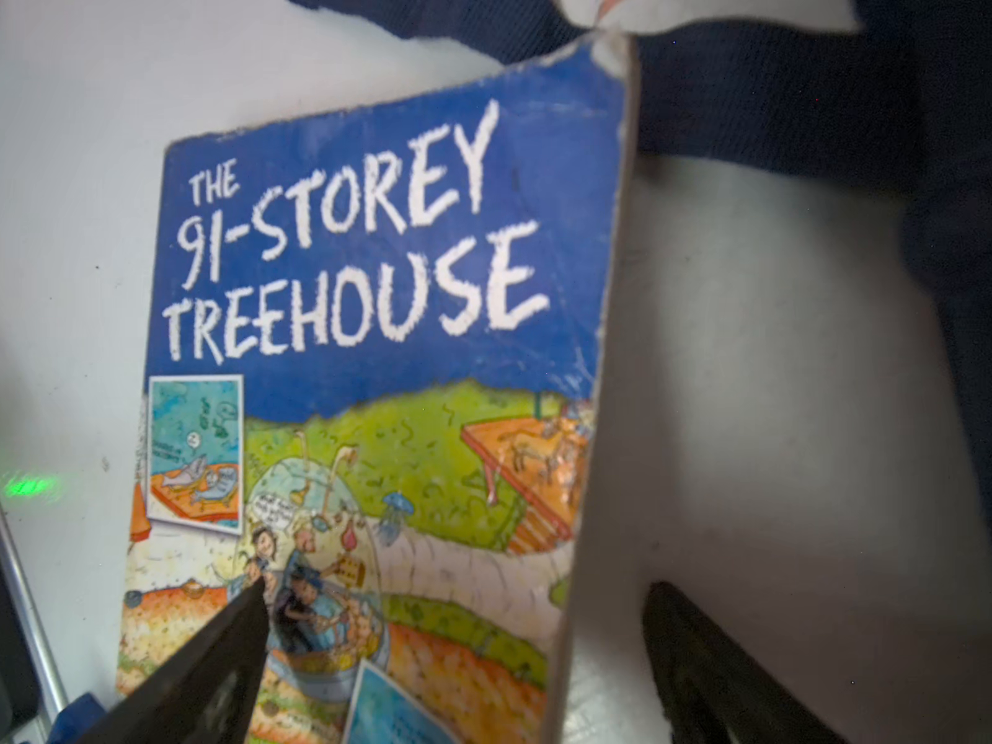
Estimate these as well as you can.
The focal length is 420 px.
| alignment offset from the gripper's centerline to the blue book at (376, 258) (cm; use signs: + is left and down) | +2, -7 |
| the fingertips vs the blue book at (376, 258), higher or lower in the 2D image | lower |
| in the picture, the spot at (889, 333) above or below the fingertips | above |
